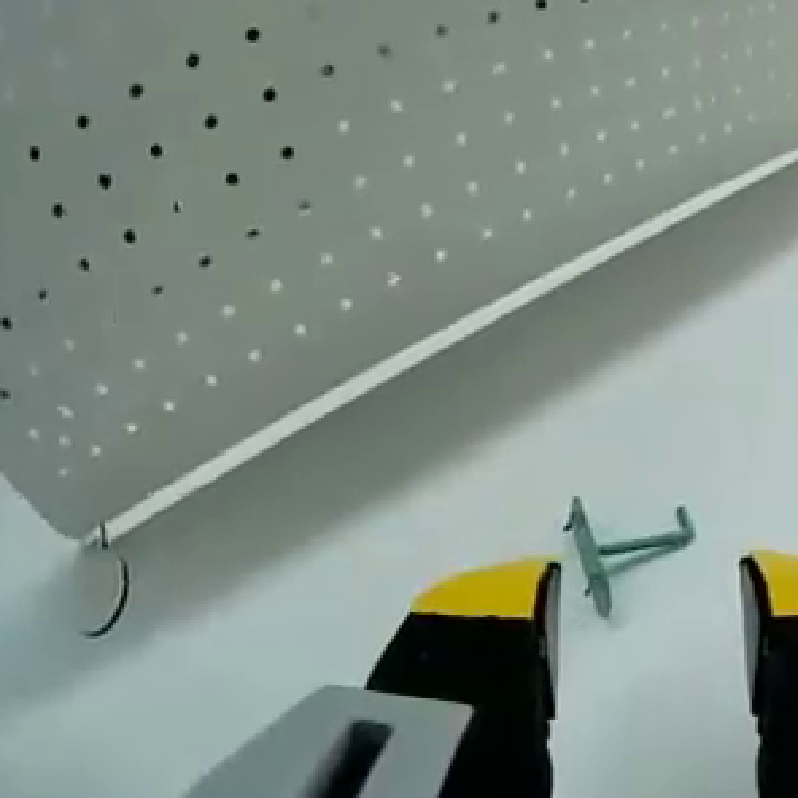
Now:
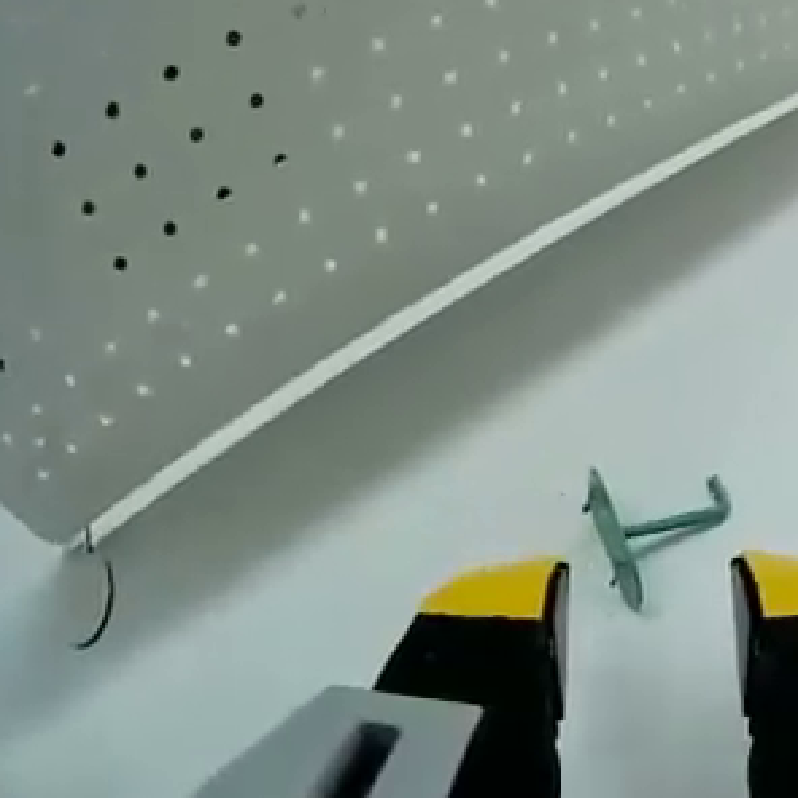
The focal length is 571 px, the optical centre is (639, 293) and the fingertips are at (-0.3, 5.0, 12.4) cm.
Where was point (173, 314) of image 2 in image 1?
[201, 337]
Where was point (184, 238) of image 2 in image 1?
[214, 269]
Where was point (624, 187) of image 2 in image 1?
[617, 240]
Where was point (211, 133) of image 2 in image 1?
[243, 177]
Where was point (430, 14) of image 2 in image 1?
[442, 79]
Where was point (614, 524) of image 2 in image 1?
[590, 543]
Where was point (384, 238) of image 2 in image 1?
[395, 282]
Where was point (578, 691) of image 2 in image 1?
[568, 691]
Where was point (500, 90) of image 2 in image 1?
[505, 150]
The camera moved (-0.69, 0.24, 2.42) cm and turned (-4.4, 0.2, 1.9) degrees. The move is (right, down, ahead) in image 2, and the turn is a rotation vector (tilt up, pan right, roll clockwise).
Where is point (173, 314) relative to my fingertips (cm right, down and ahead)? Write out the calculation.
In image 1: (201, 337)
Lens distortion: too large to triangulate
Depth by eye ≈ 17.0 cm
Right of the camera ≈ -18.4 cm
Down from the camera ≈ 0.8 cm
From the fingertips = (right, down, depth) − fingertips = (-18.4, 0.8, 17.0) − (-0.3, 5.0, 12.4) = (-18.1, -4.2, 4.6) cm
Between the fingers? no
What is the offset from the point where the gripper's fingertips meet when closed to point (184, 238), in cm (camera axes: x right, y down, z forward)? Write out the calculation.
In image 1: (214, 269)
Lens distortion: too large to triangulate
Depth by eye ≈ 16.3 cm
Right of the camera ≈ -17.0 cm
Down from the camera ≈ -2.0 cm
From the fingertips = (right, down, depth) − fingertips = (-17.0, -2.0, 16.3) − (-0.3, 5.0, 12.4) = (-16.7, -7.0, 3.9) cm
Between the fingers? no
